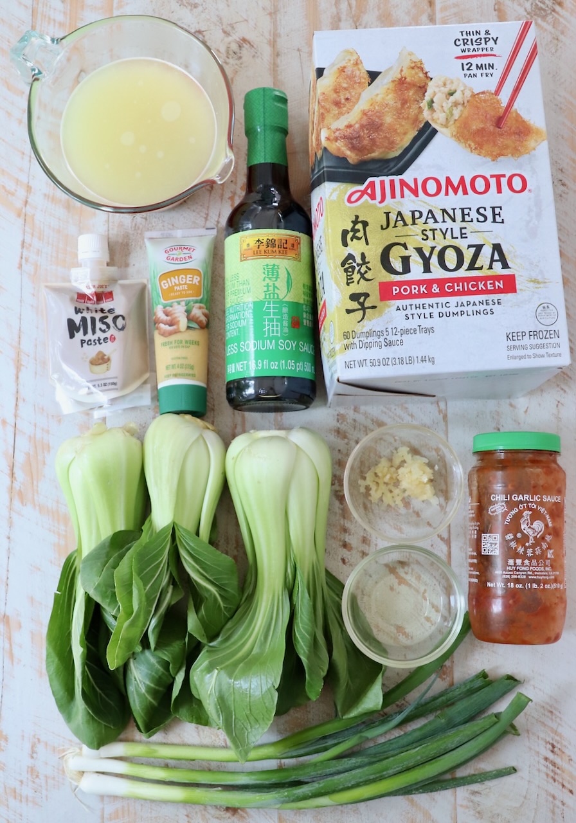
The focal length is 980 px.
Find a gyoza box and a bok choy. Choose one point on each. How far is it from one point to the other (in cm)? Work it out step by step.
Gyoza box: pixel (432, 212), depth ≈ 67.9 cm
Bok choy: pixel (281, 596), depth ≈ 70.1 cm
Offset in the image plane ≈ 29.0 cm
Depth offset = 70.1 − 67.9 = 2.2 cm
Total distance = √(offset in the image plane² + depth offset²) = √(29.0² + 2.2²) = 29.1 cm
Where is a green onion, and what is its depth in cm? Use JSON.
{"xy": [332, 773], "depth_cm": 70.1}
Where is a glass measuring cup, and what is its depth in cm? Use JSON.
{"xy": [98, 53], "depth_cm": 76.1}
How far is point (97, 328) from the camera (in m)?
0.758
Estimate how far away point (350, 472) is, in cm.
73.0
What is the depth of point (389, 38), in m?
0.687
